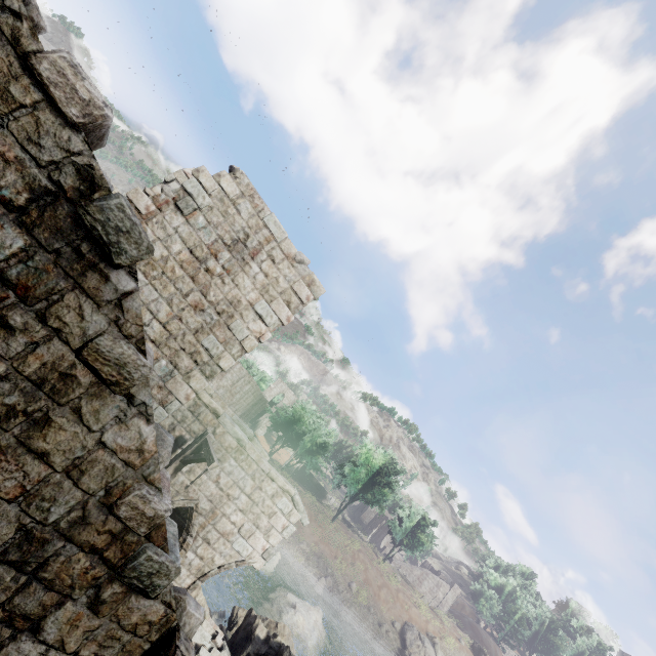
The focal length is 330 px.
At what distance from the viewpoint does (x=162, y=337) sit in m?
8.25

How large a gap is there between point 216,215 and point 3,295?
6.11 m

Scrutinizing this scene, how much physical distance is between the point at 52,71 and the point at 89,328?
8.16 feet

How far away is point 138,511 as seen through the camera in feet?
13.3

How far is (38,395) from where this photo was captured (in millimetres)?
3434

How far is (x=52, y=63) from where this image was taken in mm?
3119

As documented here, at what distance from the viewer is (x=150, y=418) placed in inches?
158

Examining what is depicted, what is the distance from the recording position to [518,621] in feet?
198

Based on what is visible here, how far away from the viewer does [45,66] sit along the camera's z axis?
308cm

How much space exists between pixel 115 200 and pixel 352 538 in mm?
48901

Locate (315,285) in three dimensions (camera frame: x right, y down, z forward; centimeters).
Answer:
(-38, -127, 983)

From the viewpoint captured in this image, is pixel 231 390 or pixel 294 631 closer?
pixel 294 631

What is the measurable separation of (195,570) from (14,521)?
816 centimetres

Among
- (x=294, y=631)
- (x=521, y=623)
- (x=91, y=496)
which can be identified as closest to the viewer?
(x=91, y=496)

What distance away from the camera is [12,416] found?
132 inches

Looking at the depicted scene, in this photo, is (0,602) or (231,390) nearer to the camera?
(0,602)

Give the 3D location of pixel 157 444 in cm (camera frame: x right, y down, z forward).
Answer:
(-222, 152, 427)

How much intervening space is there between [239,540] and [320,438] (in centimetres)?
4062

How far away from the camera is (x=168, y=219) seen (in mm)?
8227

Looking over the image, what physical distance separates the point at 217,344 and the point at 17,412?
5393 millimetres

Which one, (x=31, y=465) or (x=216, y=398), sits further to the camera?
(x=216, y=398)

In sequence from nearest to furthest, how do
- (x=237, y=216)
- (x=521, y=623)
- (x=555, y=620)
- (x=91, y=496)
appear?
(x=91, y=496), (x=237, y=216), (x=521, y=623), (x=555, y=620)

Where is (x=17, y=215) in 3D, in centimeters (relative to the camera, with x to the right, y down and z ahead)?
(-299, -108, 316)
